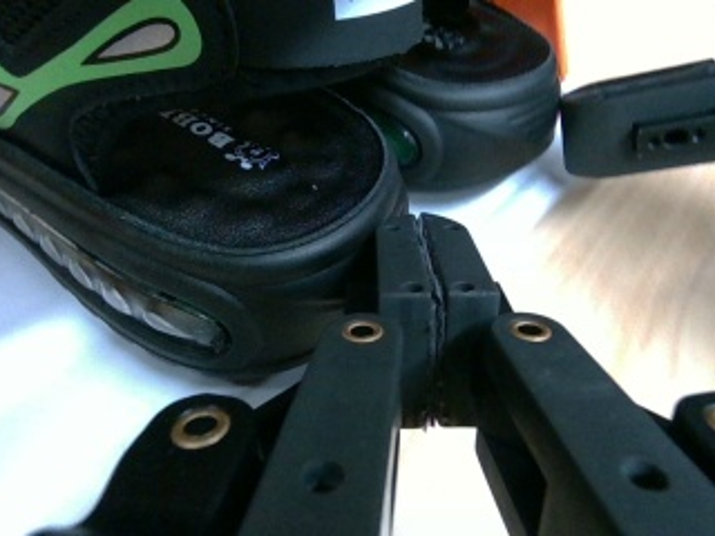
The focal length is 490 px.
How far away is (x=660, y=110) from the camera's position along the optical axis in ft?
0.421

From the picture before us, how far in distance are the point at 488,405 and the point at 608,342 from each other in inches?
3.34

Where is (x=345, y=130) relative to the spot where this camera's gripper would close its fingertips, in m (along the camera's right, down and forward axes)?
(-0.013, -0.026, 0.001)

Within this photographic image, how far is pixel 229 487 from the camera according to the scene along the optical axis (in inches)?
1.98

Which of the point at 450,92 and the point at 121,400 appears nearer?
the point at 121,400

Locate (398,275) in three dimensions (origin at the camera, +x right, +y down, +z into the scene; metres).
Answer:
(0.007, 0.001, 0.079)

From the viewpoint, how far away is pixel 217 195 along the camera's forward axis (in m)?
0.096

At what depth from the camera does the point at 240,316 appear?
0.092 meters

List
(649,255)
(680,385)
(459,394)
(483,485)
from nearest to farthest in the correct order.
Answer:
(459,394) < (483,485) < (680,385) < (649,255)

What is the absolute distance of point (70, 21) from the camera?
0.263ft

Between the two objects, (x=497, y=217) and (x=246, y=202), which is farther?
(x=497, y=217)

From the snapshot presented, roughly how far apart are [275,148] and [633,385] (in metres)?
0.116

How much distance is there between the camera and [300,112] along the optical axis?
114mm

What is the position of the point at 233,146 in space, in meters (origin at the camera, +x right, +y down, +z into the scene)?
(-0.026, -0.026, 0.105)

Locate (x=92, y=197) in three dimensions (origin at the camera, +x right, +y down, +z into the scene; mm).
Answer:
(-49, -13, 93)

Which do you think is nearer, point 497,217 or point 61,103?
point 61,103

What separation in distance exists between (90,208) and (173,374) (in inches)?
1.39

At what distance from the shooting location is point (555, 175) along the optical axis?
0.181 m

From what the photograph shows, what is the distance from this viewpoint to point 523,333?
0.236ft

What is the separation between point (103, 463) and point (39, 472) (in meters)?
0.010

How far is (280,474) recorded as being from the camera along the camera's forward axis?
1.90 inches

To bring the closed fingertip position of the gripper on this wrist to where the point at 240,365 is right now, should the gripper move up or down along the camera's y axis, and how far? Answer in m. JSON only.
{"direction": "down", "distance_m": 0.023}

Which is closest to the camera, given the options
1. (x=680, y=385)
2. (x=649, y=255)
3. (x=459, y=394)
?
(x=459, y=394)

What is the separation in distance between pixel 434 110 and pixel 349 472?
3.92 inches

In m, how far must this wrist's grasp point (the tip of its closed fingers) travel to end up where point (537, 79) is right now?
0.065

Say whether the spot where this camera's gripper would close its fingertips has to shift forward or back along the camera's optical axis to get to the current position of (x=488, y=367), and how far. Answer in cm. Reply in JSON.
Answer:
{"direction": "back", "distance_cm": 3.6}

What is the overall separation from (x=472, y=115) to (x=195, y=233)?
77mm
